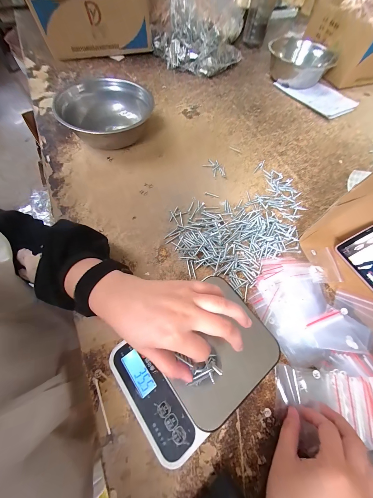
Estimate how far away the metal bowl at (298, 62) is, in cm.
58.8
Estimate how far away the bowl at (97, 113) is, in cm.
41.7
